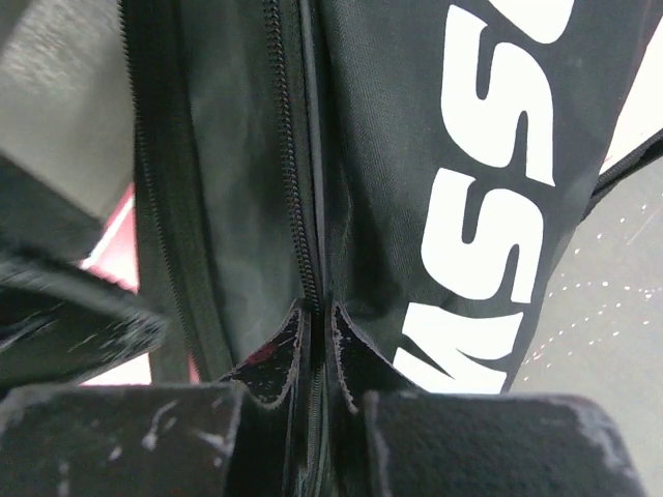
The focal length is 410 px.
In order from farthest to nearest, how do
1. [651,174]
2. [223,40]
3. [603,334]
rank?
[603,334] > [651,174] > [223,40]

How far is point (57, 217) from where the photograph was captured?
0.123 meters

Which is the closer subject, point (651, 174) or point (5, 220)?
point (5, 220)

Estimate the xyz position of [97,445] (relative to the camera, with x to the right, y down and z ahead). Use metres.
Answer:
(-0.018, 0.015, 0.031)

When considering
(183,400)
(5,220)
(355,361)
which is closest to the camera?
(183,400)

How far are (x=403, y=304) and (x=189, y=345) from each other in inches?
3.49

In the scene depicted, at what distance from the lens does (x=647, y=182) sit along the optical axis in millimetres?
223

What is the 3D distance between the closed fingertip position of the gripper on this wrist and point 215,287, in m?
0.046

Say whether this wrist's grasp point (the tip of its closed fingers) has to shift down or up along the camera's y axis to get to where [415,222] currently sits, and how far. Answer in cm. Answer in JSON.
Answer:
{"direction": "up", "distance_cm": 3.0}

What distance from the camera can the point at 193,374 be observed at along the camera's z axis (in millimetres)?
168

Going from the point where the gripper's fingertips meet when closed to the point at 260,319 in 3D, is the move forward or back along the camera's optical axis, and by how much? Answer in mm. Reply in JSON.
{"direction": "forward", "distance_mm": 21}

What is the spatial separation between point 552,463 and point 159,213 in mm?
149

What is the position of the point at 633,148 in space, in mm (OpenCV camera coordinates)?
(148, -51, 196)

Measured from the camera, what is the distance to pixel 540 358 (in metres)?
0.243

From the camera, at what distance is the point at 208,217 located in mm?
157

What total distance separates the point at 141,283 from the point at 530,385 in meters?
0.228

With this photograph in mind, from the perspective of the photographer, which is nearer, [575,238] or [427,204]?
[427,204]

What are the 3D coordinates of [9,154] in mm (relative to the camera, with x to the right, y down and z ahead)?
(-134, -40, 167)

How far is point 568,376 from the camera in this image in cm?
25.1

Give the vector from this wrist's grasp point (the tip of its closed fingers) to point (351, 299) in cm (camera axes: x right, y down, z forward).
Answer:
(1.1, -0.2, 0.4)

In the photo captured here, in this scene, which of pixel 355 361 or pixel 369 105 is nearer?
pixel 355 361

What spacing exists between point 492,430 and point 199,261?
143mm

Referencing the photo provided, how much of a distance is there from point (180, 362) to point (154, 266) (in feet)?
0.137

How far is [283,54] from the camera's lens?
0.108 metres

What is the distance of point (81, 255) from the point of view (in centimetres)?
13.7

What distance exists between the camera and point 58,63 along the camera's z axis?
0.528 feet

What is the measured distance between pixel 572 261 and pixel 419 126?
0.154 m
